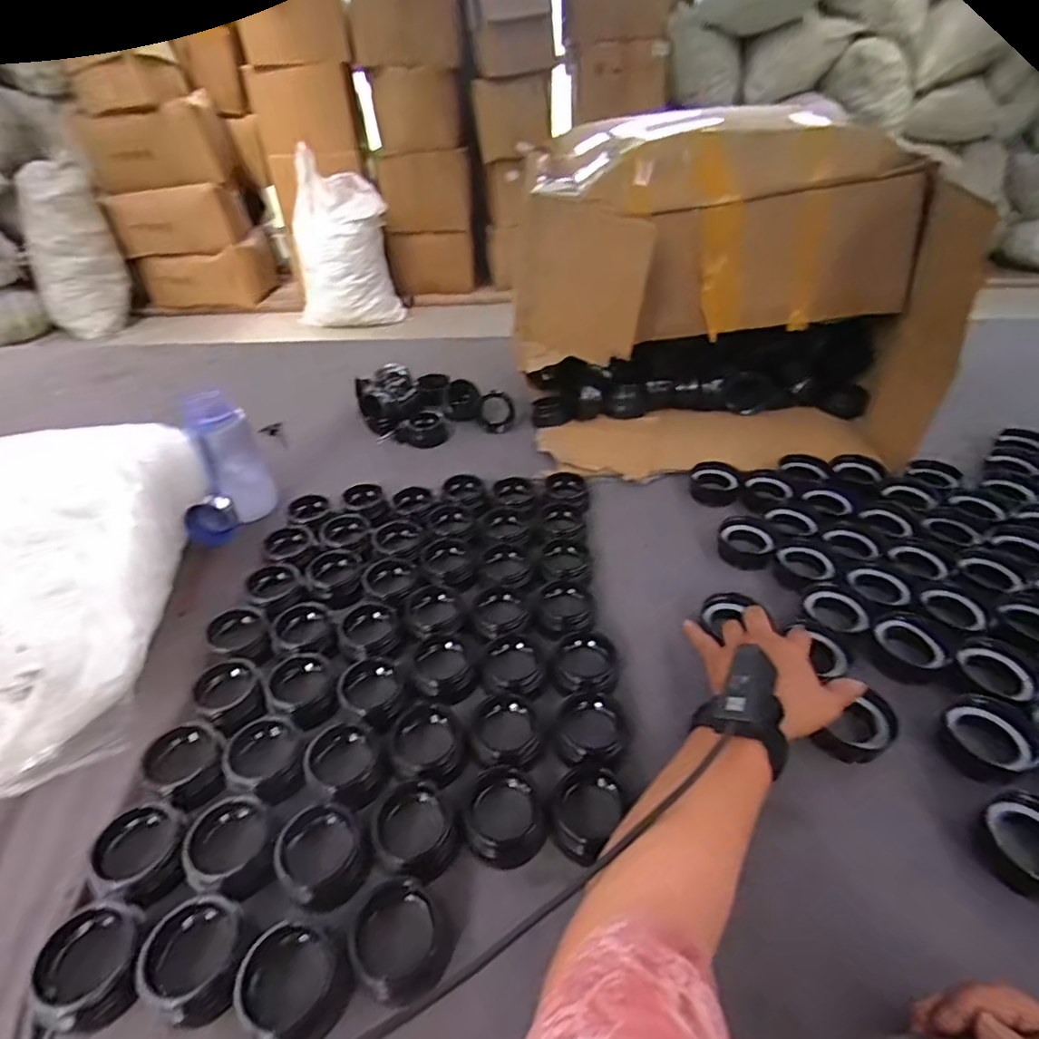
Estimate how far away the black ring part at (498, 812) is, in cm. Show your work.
Edges: (503, 767), (503, 870)
Actual size ≈ 8.0 cm
Size in the image = 870 − 767 = 103 px
Focal length ≈ 560 px
Distance = focal length × actual size / size in the image = 560 × 8.0 / 103 = 43.5 cm
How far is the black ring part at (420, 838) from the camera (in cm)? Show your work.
Edges: (423, 782), (423, 883)
Actual size ≈ 7.7 cm
Size in the image = 883 − 782 = 101 px
Distance = focal length × actual size / size in the image = 560 × 7.7 / 101 = 42.7 cm
